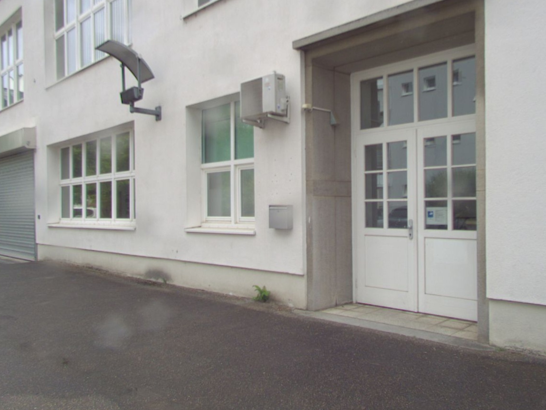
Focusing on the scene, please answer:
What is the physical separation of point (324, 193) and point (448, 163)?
62.4 inches

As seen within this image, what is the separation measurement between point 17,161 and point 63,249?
158 inches

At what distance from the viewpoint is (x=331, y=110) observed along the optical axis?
21.3ft

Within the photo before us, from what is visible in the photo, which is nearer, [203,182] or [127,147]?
[203,182]

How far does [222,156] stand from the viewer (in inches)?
336

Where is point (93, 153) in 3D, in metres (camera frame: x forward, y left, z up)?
(13.67, 5.20, 1.45)

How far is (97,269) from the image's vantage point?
10.8 m

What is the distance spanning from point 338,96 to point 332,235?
1.89 meters

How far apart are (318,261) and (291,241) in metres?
0.47

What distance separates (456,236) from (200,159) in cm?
450

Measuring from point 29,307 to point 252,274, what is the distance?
9.46 m

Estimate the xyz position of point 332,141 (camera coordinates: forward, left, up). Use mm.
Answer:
(6527, -804, 839)

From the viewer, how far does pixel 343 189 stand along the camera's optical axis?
21.9 feet

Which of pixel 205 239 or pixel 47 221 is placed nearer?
pixel 205 239

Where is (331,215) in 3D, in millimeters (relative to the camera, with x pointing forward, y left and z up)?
(6467, -787, -134)

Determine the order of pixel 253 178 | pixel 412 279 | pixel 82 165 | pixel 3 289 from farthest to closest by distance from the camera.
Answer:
pixel 82 165, pixel 3 289, pixel 253 178, pixel 412 279

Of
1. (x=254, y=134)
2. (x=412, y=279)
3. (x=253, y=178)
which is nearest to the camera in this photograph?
(x=412, y=279)

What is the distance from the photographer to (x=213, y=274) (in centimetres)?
780

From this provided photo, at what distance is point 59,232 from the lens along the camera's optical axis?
1221 centimetres

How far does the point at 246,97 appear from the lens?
659cm

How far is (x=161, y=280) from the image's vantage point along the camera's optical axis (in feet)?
29.0

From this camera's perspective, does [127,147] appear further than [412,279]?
Yes

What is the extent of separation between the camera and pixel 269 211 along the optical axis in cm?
680
